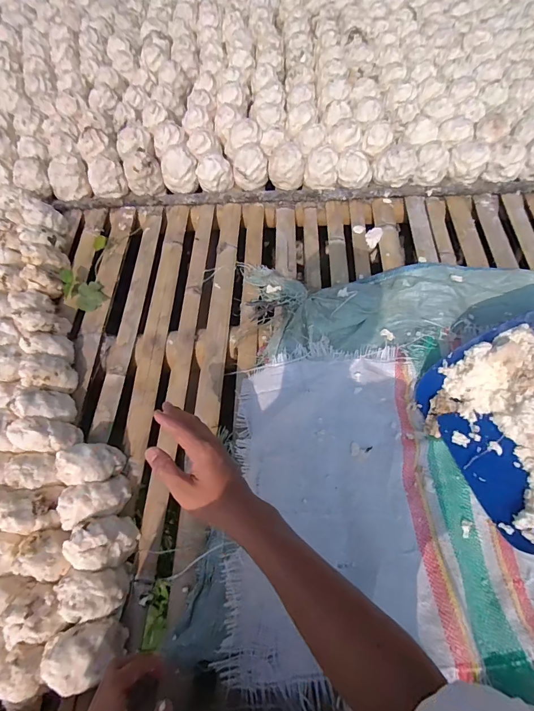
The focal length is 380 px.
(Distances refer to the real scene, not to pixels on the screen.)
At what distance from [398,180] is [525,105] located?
1.304 feet

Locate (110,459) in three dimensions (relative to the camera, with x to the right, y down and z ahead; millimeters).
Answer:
(-239, 159, 581)

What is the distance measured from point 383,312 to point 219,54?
0.905 m

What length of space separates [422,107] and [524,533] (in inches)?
37.81

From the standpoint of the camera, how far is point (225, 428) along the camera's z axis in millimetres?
619

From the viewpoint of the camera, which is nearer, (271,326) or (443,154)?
(271,326)

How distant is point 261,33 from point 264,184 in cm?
53.6

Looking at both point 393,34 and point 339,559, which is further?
point 393,34

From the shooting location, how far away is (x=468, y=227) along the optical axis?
2.820ft

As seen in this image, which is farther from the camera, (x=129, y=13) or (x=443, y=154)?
(x=129, y=13)

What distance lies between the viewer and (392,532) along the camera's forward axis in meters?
0.538

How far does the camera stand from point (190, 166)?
34.42 inches

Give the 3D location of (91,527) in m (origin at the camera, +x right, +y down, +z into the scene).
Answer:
(-0.233, 0.228, 0.504)

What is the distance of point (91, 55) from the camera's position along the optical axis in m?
1.043

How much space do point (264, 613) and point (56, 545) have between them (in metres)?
0.288

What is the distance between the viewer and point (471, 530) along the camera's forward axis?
547mm

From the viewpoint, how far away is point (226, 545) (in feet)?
1.687

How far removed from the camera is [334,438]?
2.022ft

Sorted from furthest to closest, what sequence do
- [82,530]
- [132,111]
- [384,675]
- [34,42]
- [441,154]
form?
[34,42]
[132,111]
[441,154]
[82,530]
[384,675]

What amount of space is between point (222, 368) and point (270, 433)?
16.5cm

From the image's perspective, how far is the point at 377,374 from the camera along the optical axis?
2.177 feet

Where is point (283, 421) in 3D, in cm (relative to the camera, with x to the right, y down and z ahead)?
(2.6, 10.7, 60.9)

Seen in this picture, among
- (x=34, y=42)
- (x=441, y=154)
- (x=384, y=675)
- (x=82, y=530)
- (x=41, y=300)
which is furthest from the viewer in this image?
(x=34, y=42)
